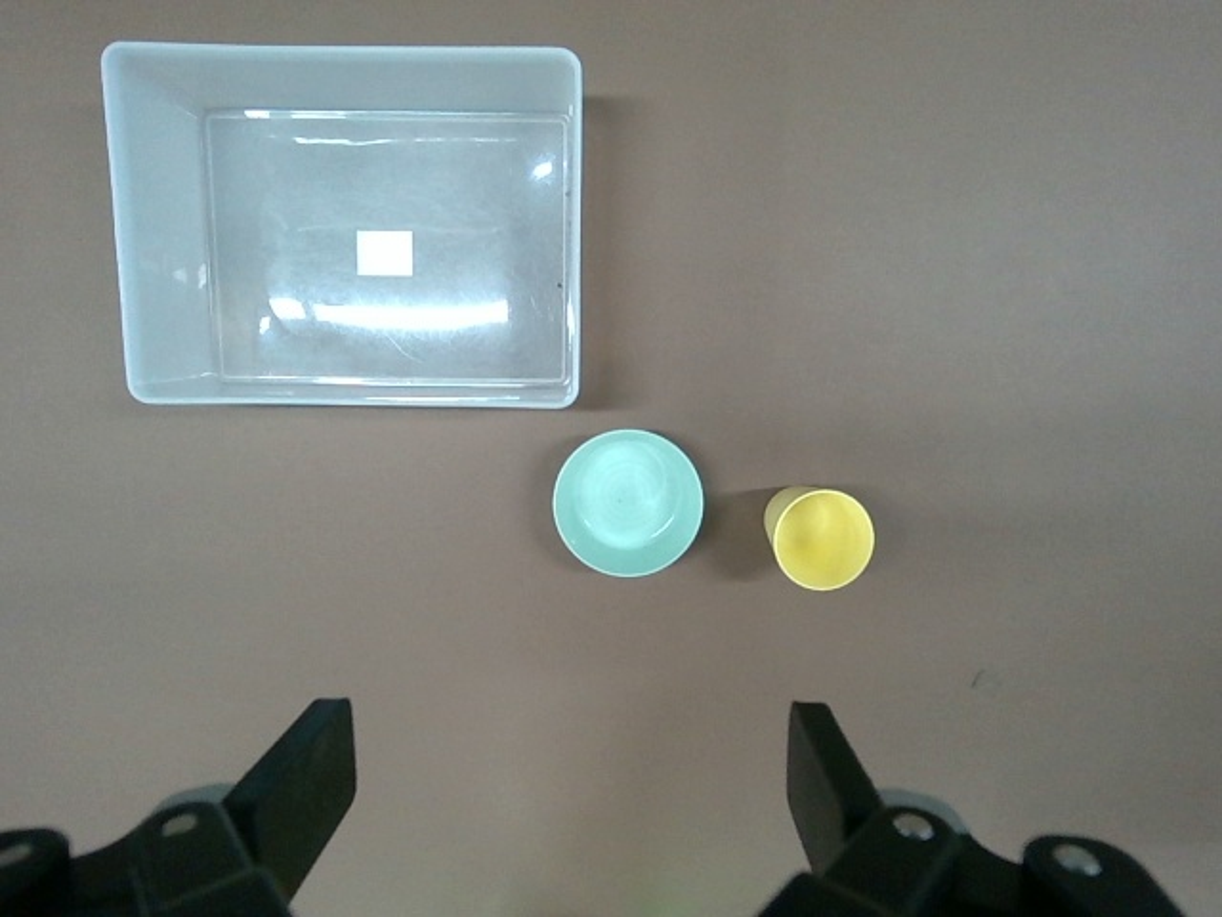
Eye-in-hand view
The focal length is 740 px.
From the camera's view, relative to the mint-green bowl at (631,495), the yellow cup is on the right.
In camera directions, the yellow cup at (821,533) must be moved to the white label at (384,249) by 0.354 m left, 0.231 m up and 0.001 m forward.
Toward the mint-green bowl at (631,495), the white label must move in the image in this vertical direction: down.
